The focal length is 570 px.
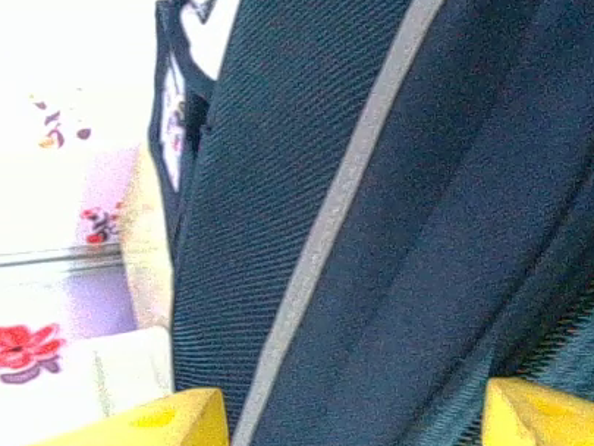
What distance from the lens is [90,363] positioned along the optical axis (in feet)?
2.006

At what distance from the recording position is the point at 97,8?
54.0 centimetres

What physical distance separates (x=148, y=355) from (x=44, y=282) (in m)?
0.323

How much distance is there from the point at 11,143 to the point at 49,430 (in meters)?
0.377

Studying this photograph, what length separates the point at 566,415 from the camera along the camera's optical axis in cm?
7.5

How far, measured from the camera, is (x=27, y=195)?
2.465 ft

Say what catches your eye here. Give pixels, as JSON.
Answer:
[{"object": "student bag", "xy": [486, 128]}]

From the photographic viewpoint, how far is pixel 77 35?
0.561 meters

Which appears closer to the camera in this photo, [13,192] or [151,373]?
[151,373]

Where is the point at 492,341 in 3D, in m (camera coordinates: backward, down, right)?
(-0.096, 0.020, 0.033)

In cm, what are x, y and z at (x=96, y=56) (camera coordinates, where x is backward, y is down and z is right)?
(-59.1, -17.1, -20.5)

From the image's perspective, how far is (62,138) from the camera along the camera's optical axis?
0.680m

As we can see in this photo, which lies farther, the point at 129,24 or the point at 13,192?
the point at 13,192

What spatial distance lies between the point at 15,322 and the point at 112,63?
16.83 inches

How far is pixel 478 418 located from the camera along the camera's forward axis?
97 millimetres

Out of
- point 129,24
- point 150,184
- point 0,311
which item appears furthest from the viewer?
point 0,311

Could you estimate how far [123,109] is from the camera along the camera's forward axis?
66.8 cm

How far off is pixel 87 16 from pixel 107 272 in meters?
0.470
